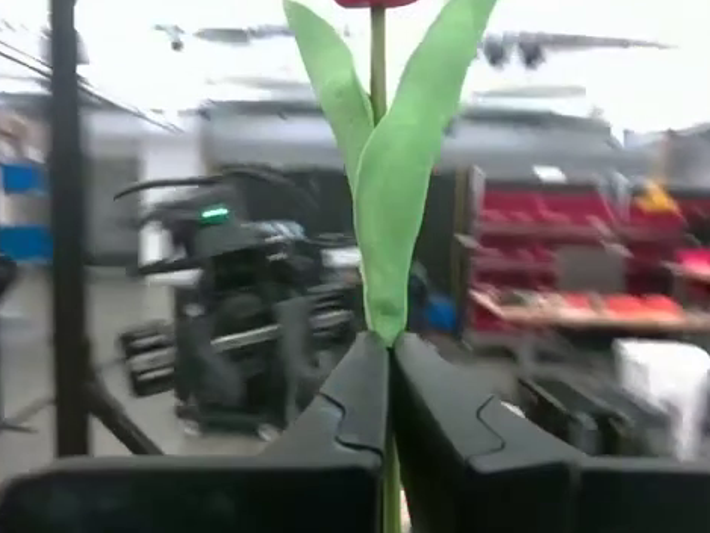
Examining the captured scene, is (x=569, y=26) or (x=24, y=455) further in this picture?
(x=569, y=26)

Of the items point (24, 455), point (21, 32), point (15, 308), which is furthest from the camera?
point (15, 308)

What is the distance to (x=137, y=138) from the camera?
475.3cm

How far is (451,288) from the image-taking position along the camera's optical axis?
441.0 centimetres

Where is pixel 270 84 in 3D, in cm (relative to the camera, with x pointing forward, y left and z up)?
(456.1, 79.6, 171.1)

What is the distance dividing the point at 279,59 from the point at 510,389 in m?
3.434

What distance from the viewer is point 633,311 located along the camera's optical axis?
299.9 centimetres

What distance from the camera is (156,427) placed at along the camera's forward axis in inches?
109.14

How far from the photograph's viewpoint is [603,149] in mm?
4273

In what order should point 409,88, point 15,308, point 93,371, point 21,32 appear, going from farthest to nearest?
1. point 15,308
2. point 21,32
3. point 93,371
4. point 409,88

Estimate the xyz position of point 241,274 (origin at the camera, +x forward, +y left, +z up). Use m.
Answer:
(0.385, 0.090, -0.007)

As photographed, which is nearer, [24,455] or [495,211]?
[24,455]

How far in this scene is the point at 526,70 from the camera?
4.281 metres

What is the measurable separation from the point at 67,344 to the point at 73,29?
37.8cm

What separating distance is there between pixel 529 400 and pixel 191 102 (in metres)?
3.974

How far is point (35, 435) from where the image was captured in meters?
2.717

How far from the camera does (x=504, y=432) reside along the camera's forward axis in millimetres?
63

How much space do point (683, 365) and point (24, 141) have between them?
189.88 inches

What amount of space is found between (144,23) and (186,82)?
61.5 centimetres

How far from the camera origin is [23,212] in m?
3.802

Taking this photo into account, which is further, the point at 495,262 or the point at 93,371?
the point at 495,262

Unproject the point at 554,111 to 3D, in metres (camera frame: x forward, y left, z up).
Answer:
(4.297, -1.752, 1.361)

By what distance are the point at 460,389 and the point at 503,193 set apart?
14.093 feet
